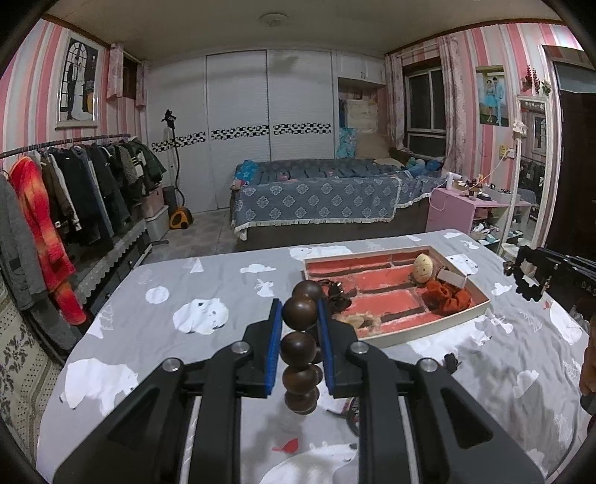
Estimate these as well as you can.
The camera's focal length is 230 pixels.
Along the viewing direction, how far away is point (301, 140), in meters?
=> From where the picture was taken, point (301, 140) is about 3.286 m away.
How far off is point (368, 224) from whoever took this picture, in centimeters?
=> The z-distance from the camera to point (368, 224) is 176.6 cm.
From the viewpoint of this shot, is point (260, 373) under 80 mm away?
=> yes
